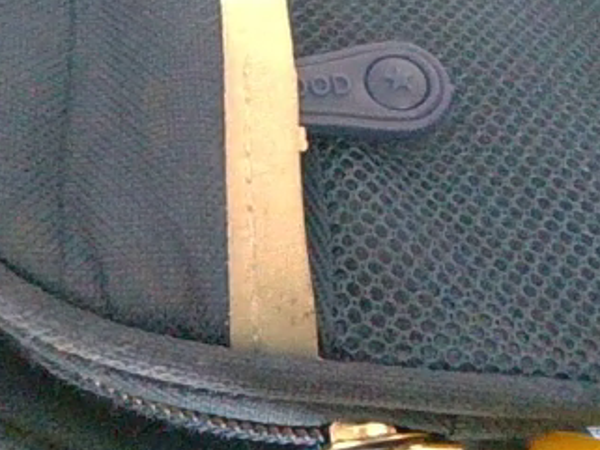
Measure the surface at 367,437 to the surface at 369,338, straight line. In mm, please.
11 mm

Estimate how far from the lens the surface at 369,338 is. In mm, please.
87 mm

how far away is the surface at 148,103 from the camera in this shot
In mm, please.
100 mm

What's the length of the vector from the surface at 92,385 to the surface at 148,103 (mm)?
39 mm

